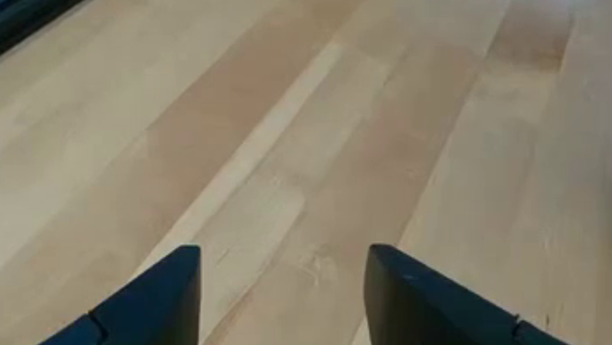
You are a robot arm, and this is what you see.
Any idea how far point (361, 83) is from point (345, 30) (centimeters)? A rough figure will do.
Close to 5cm.
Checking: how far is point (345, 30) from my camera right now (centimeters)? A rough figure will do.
Somewhere near 40cm.
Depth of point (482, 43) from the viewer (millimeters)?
I'd say 421mm.
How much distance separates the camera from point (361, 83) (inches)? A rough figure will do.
The camera is 14in from point (361, 83).
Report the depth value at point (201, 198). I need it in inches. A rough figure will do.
The depth is 11in.
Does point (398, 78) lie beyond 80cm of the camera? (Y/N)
N
